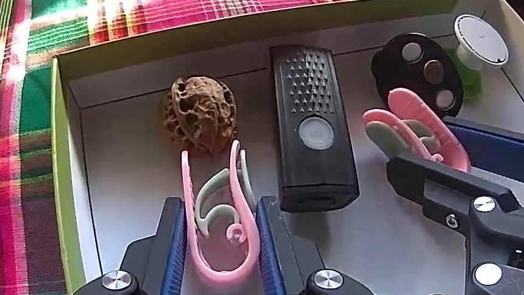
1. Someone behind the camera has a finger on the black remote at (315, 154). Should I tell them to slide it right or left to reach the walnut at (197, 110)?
Left.
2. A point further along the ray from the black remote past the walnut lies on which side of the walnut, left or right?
Left.
